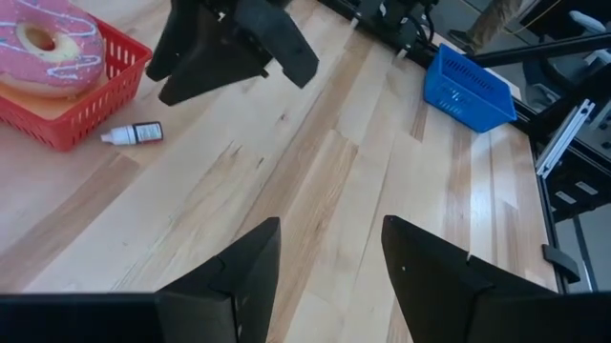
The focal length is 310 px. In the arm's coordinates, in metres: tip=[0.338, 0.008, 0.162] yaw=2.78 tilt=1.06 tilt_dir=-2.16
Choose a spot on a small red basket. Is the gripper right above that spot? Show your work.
Small red basket: at (60, 132)
Going straight down, the gripper lands at: (237, 328)
Gap right in the picture ≈ -0.159 m
Gap up in the picture ≈ 0.114 m
Picture right, in the arm's axes = (cos(yaw), sin(yaw)) = (cos(2.78), sin(2.78)) = (-0.935, 0.354)
Picture up, in the arm's axes = (-sin(yaw), cos(yaw)) = (-0.354, -0.935)
Move = gap right × picture right + gap up × picture up = -0.159 × (-0.935, 0.354) + 0.114 × (-0.354, -0.935) = (0.108, -0.163) m
New position = tip + move = (0.338, 0.008) + (0.108, -0.163) = (0.446, -0.155) m
Length of the move = √(0.108² + (-0.163)²) = 0.196 m
Lined up (within 0.02 m)? 0.196 ≥ 0.02, so no
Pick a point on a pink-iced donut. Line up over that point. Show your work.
Pink-iced donut: at (52, 43)
Going straight down, the gripper lands at: (237, 328)
Gap right in the picture ≈ -0.182 m
Gap up in the picture ≈ 0.170 m
Picture right, in the arm's axes = (cos(yaw), sin(yaw)) = (cos(2.78), sin(2.78)) = (-0.935, 0.354)
Picture up, in the arm's axes = (-sin(yaw), cos(yaw)) = (-0.354, -0.935)
Move = gap right × picture right + gap up × picture up = -0.182 × (-0.935, 0.354) + 0.170 × (-0.354, -0.935) = (0.110, -0.223) m
New position = tip + move = (0.338, 0.008) + (0.110, -0.223) = (0.448, -0.215) m
Length of the move = √(0.110² + (-0.223)²) = 0.249 m
Lined up before the move (within 0.02 m)? 0.249 ≥ 0.02, so no
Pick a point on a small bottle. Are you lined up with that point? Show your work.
Small bottle: at (143, 132)
Going straight down, the gripper lands at: (237, 328)
Gap right in the picture ≈ -0.112 m
Gap up in the picture ≈ 0.148 m
Picture right, in the arm's axes = (cos(yaw), sin(yaw)) = (cos(2.78), sin(2.78)) = (-0.935, 0.354)
Picture up, in the arm's axes = (-sin(yaw), cos(yaw)) = (-0.354, -0.935)
Move = gap right × picture right + gap up × picture up = -0.112 × (-0.935, 0.354) + 0.148 × (-0.354, -0.935) = (0.052, -0.178) m
New position = tip + move = (0.338, 0.008) + (0.052, -0.178) = (0.390, -0.170) m
Length of the move = √(0.052² + (-0.178)²) = 0.185 m
Lined up (within 0.02 m)? 0.185 ≥ 0.02, so no
